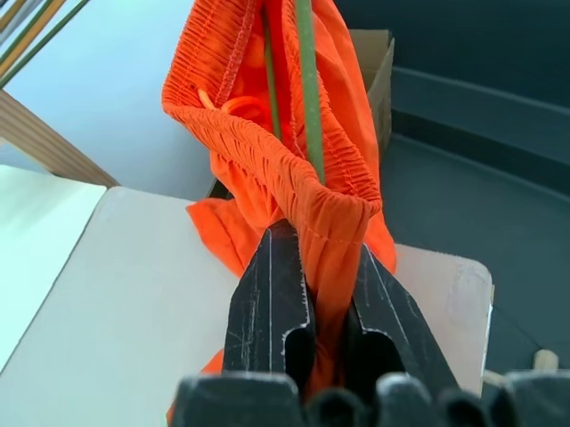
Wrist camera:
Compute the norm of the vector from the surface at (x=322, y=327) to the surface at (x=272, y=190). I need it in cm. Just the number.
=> 3.5
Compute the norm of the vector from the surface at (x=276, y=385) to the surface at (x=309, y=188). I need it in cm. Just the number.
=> 3.0
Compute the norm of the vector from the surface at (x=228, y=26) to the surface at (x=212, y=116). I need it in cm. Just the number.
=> 5.4
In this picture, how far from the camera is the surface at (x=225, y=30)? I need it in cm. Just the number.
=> 13.7
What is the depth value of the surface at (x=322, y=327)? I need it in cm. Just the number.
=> 6.2
